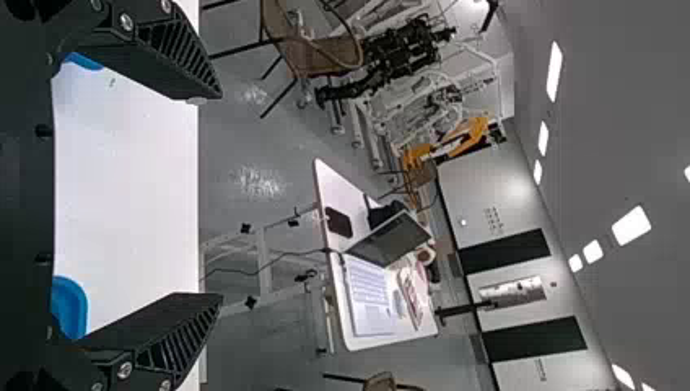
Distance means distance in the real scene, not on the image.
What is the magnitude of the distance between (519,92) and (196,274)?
816.5 cm

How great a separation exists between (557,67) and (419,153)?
8.501 feet

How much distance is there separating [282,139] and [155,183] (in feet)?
6.899

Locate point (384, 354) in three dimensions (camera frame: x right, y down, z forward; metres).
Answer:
(0.295, 1.382, 3.033)

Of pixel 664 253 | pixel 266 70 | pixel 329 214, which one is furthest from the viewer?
pixel 664 253

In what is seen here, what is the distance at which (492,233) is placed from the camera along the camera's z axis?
9.262 metres

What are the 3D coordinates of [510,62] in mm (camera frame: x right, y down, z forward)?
(2892, -2379, 6368)

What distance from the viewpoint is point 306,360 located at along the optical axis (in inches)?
76.31

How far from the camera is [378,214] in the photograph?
1425 millimetres

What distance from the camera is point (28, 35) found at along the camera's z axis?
7.9 cm

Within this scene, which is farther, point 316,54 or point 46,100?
point 316,54

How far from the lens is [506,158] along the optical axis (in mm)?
9328

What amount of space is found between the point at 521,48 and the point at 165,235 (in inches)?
276.63

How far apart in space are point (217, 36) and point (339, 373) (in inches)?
87.70

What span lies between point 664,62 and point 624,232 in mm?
2566

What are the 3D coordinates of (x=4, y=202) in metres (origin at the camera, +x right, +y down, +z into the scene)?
(-0.075, 0.002, 0.076)

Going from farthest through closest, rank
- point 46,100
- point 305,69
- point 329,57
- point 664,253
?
point 664,253
point 305,69
point 329,57
point 46,100

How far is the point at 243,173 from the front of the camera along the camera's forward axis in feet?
6.478

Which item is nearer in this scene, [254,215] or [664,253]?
[254,215]

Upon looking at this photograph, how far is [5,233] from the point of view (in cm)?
7.6

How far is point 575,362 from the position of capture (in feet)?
25.932

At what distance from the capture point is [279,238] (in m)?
2.085

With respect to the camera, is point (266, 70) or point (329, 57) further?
point (266, 70)
